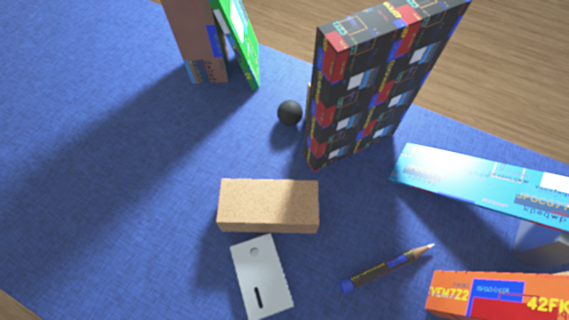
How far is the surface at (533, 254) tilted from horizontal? 90°
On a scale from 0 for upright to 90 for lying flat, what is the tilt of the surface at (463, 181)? 65°
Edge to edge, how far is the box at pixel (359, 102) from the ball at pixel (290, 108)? 42 mm
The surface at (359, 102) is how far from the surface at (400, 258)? 198 mm
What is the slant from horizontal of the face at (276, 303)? 0°
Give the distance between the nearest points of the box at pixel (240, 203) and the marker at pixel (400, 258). 65 mm
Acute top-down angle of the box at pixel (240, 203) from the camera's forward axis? 89°
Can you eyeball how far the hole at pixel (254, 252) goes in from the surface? 8 mm
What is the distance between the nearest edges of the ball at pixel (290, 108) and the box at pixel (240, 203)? 100 mm
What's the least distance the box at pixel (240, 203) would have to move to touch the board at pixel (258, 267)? 4 mm
